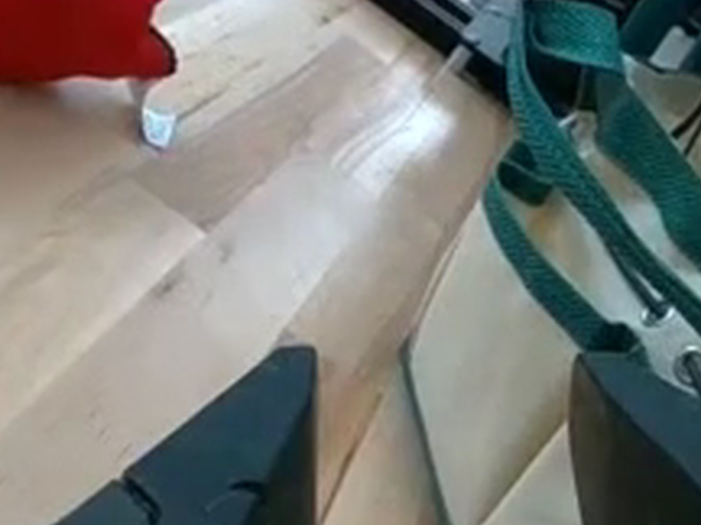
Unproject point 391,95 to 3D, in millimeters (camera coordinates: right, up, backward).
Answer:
(24, 99, -619)

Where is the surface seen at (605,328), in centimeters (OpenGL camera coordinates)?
(6.4, -1.6, -26.4)

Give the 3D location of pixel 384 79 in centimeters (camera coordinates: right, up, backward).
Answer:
(2.0, 11.1, -63.5)

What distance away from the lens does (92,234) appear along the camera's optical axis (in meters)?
0.361

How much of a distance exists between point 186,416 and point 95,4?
0.163 metres

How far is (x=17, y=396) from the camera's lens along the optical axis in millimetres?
290

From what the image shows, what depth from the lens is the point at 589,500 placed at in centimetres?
10.0

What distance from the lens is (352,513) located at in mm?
328

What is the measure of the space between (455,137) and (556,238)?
1.125 feet

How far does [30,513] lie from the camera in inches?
10.41

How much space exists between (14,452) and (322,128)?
0.951ft

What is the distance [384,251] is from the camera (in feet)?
1.532

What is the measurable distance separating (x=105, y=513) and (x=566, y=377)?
219 mm

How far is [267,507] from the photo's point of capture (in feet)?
0.250

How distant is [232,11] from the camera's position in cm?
57.9

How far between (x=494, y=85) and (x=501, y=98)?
1.0 cm

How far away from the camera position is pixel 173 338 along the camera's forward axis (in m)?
0.344
